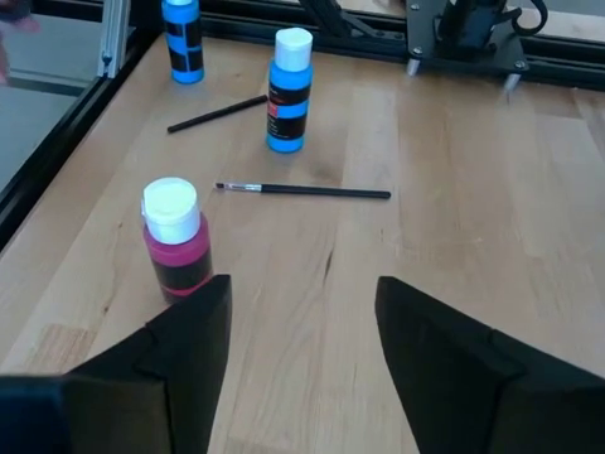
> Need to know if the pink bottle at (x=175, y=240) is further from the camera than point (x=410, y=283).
no
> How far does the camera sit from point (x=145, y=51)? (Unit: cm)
45.4 centimetres, roughly.
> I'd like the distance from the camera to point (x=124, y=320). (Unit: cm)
I'd say 25.4 centimetres.
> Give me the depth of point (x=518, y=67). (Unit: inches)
About 17.3 inches.
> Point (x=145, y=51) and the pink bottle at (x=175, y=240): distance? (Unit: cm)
My estimate is 35.1 centimetres.
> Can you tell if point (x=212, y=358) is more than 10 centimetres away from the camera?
no
